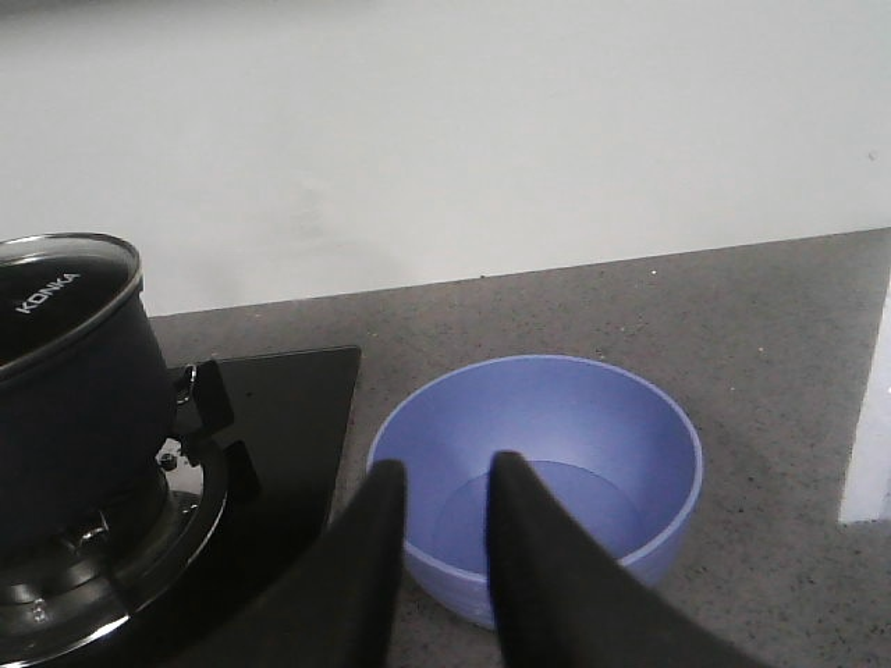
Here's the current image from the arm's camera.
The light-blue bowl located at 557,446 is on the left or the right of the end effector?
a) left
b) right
b) right
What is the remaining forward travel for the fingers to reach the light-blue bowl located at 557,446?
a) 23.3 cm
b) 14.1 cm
a) 23.3 cm
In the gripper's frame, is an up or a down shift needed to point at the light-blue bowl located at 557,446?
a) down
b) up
a) down
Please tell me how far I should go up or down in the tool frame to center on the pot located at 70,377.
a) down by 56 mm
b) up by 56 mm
a) down by 56 mm
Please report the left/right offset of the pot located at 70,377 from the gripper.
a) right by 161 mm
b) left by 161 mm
b) left by 161 mm
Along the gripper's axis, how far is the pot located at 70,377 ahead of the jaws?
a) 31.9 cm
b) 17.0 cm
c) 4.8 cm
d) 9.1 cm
b) 17.0 cm
